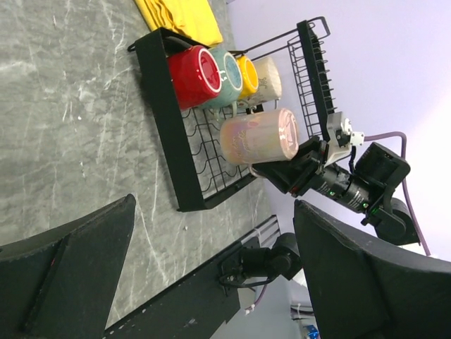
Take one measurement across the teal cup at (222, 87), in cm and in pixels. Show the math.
Real size ~ 13.6 cm
Endpoints: (216, 119), (229, 52)
Apparent size = sqrt((229 - 216)**2 + (119 - 52)**2) = 68 px
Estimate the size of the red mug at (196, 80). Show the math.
Real size ~ 7.9 cm
Endpoints: (187, 49), (203, 102)
Apparent size = sqrt((203 - 187)**2 + (102 - 49)**2) = 55 px
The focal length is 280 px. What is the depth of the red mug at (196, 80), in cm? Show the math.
Distance from the camera = focal length * real size / apparent size = 280 * 7.9 / 55 = 40.2 cm
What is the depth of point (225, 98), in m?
0.501
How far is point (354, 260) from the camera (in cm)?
8.0
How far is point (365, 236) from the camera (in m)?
0.093
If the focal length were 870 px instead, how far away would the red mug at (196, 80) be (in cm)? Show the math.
Distance from the camera = focal length * real size / apparent size = 870 * 7.9 / 55 = 125.0 cm
